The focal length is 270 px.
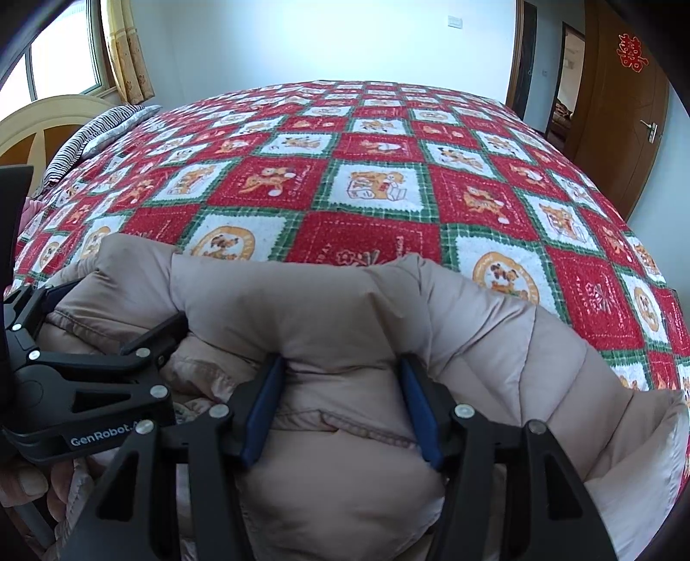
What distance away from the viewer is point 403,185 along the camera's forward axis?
208 millimetres

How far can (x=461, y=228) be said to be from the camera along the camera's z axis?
0.17m

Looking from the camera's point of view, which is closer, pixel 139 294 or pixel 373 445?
pixel 373 445

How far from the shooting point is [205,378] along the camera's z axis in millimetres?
99

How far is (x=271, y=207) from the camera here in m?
0.19

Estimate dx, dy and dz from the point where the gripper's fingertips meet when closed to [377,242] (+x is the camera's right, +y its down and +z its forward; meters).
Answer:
(0.025, -0.070, 0.036)

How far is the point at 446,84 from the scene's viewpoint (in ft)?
4.13

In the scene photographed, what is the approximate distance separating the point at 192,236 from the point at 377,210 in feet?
0.46

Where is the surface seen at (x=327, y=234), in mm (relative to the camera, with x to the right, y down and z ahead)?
(-6, -40, 171)

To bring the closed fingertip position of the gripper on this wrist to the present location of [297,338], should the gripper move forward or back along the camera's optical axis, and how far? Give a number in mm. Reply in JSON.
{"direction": "back", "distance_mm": 25}

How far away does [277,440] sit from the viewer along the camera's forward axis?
0.08m

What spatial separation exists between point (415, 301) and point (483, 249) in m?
0.09

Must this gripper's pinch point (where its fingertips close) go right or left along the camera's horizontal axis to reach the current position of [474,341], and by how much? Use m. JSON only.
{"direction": "right", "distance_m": 0.060}

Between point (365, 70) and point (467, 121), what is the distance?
4.943 ft

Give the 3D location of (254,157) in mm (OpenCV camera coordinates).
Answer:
(-92, -153, 256)

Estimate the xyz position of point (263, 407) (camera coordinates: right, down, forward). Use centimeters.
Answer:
(-2.5, 3.8, 8.0)

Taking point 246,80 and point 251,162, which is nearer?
point 251,162

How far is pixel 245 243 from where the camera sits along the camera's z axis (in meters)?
0.17

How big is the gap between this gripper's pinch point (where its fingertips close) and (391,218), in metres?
0.11

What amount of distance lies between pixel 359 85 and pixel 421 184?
2.329 feet

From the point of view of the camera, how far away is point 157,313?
0.396ft

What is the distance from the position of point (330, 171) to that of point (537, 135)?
0.59 meters

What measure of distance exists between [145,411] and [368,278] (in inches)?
4.08

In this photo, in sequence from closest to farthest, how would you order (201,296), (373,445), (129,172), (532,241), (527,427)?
(527,427) → (373,445) → (201,296) → (532,241) → (129,172)

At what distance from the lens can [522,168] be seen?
252mm

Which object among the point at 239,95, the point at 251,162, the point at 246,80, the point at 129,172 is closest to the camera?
the point at 251,162

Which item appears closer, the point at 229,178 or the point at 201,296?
the point at 201,296
